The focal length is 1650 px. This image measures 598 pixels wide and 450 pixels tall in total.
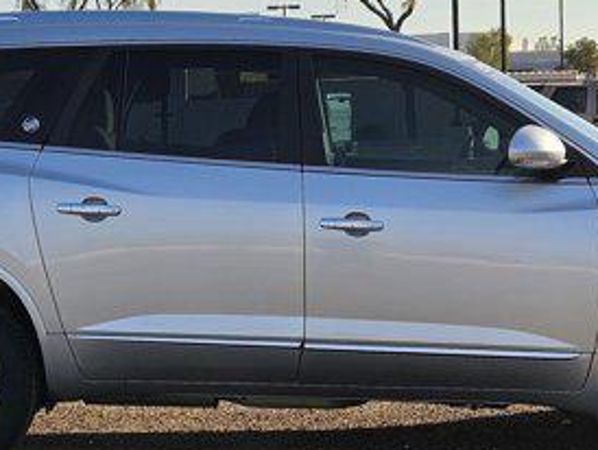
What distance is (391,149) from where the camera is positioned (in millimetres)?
6766

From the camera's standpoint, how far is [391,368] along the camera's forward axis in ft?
21.8

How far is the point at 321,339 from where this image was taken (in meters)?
6.63

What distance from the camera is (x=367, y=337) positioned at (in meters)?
6.63

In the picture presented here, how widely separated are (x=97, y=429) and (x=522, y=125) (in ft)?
8.73

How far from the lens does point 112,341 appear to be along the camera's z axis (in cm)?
673

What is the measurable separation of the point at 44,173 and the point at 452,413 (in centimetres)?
263

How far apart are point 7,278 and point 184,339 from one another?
0.77 metres

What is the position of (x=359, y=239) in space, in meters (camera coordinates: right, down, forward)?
(0.24, 0.06, 6.60)

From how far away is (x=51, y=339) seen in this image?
675 cm

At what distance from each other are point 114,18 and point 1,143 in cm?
73

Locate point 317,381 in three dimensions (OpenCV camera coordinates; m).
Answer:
(0.08, 0.64, 6.72)

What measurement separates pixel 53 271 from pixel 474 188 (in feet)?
5.72

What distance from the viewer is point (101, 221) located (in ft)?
21.9

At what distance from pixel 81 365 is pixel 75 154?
87 cm

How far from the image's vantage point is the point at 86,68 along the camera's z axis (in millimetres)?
6947

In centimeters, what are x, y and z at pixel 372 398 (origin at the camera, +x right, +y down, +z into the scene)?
(30, 71, 678)

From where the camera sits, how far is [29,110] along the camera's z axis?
22.7 ft
